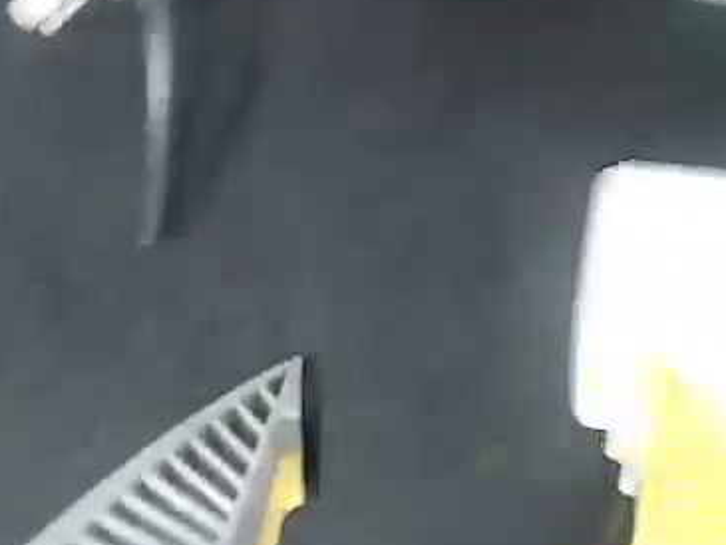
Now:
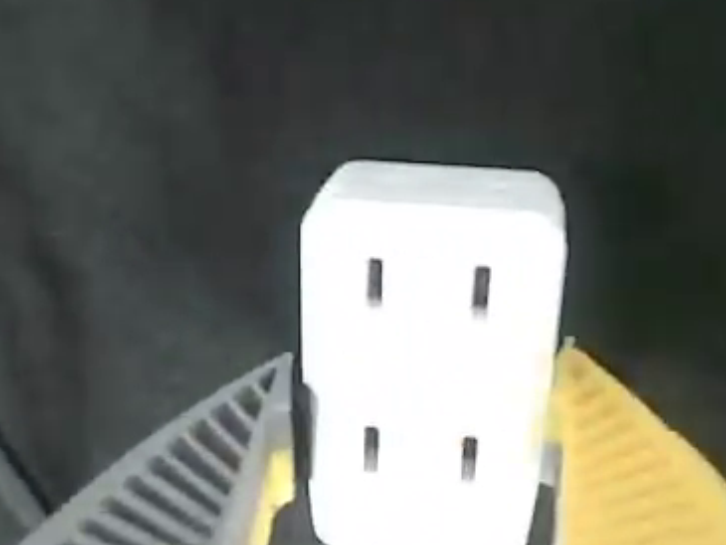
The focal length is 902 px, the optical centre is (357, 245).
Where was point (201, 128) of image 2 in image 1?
[407, 9]
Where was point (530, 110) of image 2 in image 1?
[619, 87]
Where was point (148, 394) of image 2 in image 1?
[277, 175]
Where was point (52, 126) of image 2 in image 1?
out of view
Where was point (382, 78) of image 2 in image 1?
[539, 28]
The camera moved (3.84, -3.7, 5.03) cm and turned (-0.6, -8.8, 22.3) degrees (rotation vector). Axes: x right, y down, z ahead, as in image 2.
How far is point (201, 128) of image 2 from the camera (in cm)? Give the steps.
Same point in image 1: (407, 9)
Lens distortion: small
Without the rotation = (407, 9) rotated by (0.6, 8.8, -22.3) degrees = (447, -32)
Disparity in x = 447 - 201 = 246 px
Pixels from centre = 447 - 357 = 90 px
Depth = (focal length * move right - pixels from centre * move ahead) / disparity = (902 * 3.84 - 90 * 5.03) / 246 = (3463.68 - 452.7) / 246 = 3010.98 / 246 = 12.2 cm
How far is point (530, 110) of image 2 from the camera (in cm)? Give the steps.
Same point in image 1: (619, 87)
Lens distortion: small
Without the rotation = (619, 87) rotated by (0.6, 8.8, -22.3) degrees = (686, -51)
Disparity in y = -51 - 110 = -161 px
Pixels from centre = -51 - 245 = -296 px
Depth = (focal length * move down - pixels from centre * move ahead) / disparity = (902 * (-3.7) - (-296) * 5.03) / (-161) = (-3337.4 - (-1488.88)) / (-161) = -1848.52 / (-161) = 11.5 cm
